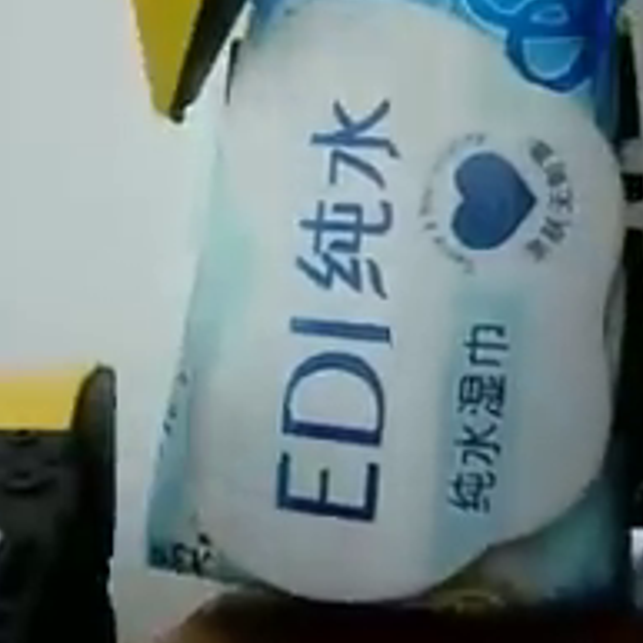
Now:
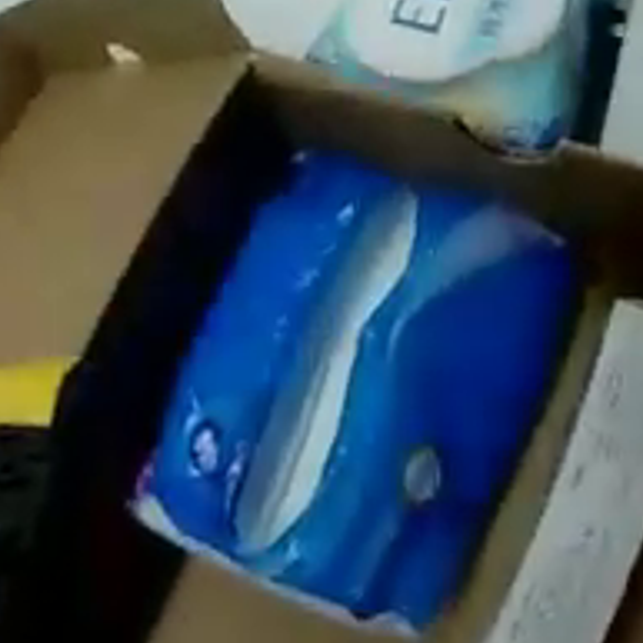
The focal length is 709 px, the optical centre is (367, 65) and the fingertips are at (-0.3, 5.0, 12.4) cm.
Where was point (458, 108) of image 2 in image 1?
[449, 604]
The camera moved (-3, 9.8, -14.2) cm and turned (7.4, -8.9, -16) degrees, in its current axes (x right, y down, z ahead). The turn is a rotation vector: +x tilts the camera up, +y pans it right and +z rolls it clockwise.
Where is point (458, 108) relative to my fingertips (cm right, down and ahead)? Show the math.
In image 1: (449, 604)
Lens distortion: too large to triangulate
Depth ≈ 22.9 cm
Right of the camera = (x - centre x) · depth / focal length = (458 - 367) · 22.9 / 709 = 2.9 cm
Down from the camera = (y - centre y) · depth / focal length = (108 - 65) · 22.9 / 709 = 1.4 cm
Offset = (right, down, depth) - fingertips = (2.9, 1.4, 22.9) - (-0.3, 5.0, 12.4) = (3.2, -3.6, 10.5) cm
Between the fingers? no
